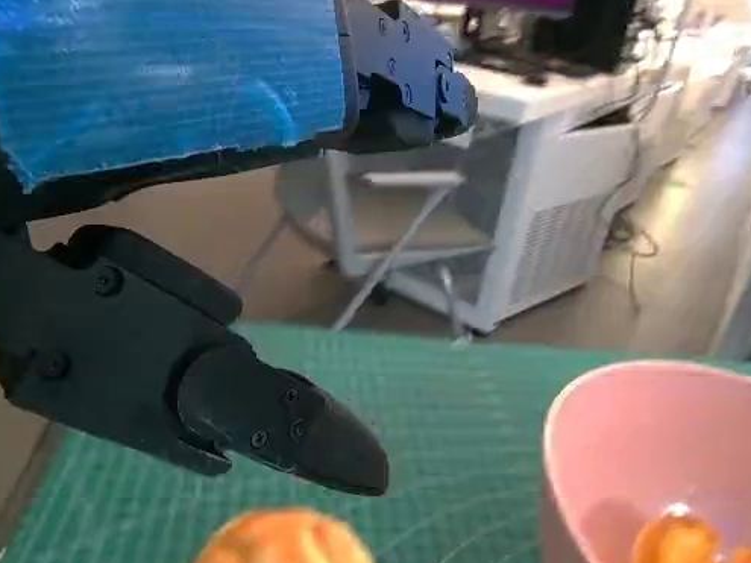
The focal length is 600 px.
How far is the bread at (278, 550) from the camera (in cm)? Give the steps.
Actual size ≈ 6.8 cm
Endpoints: (202, 550), (367, 550)
Size in pixels = 367 - 202 = 165 px
Depth = focal length * actual size / size in pixels = 600 * 6.8 / 165 = 24.7 cm
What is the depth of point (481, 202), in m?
1.44
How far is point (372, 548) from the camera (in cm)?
28.4
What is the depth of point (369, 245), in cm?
115.2
